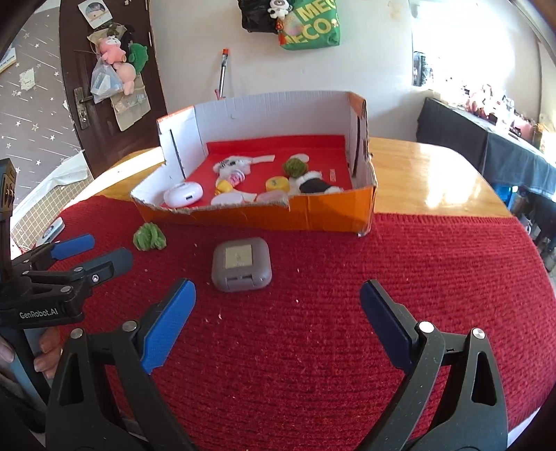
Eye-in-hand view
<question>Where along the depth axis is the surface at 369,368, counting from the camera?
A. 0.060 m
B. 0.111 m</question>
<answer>B</answer>
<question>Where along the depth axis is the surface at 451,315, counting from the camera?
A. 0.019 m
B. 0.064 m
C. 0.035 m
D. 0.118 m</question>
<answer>D</answer>
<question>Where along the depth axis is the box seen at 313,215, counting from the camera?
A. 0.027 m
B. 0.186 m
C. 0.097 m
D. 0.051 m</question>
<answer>B</answer>
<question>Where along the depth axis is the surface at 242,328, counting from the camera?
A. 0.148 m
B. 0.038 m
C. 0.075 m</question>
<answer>A</answer>
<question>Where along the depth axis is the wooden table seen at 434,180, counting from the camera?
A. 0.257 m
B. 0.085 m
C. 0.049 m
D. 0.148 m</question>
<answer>A</answer>
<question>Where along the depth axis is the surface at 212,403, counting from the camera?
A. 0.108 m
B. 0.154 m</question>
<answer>A</answer>
